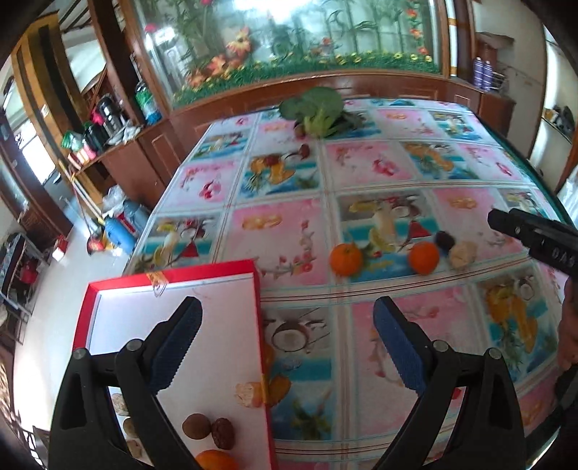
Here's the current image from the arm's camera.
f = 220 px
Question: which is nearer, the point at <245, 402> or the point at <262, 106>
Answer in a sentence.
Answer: The point at <245, 402> is nearer.

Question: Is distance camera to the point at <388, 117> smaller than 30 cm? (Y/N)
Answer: N

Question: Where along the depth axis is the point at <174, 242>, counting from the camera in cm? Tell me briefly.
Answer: Around 28.8 cm.

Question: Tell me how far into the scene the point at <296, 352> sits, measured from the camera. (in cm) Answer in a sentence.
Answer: The depth is 17.6 cm.

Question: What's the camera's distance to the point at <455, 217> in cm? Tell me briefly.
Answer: 22.6 cm or so.

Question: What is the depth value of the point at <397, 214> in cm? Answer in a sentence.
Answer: Its depth is about 24.8 cm.

